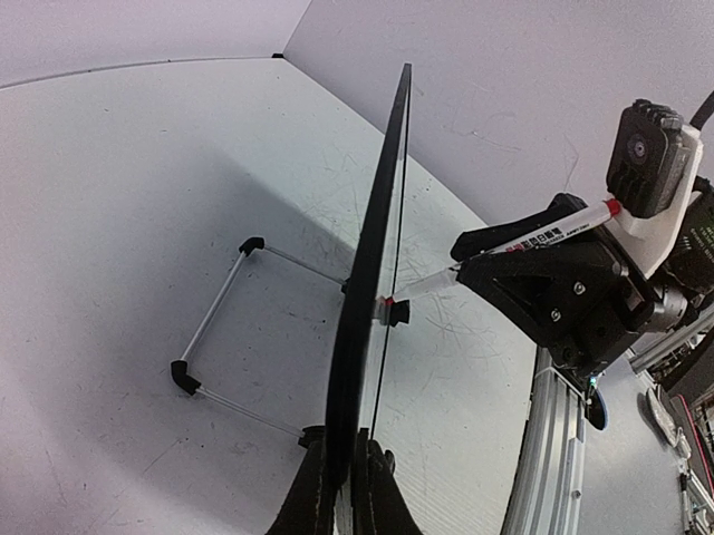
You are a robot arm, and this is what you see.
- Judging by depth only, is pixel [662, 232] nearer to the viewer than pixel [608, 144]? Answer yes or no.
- yes
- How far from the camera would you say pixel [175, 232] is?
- 12.2 in
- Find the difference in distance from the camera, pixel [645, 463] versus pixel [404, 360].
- 4.2 in
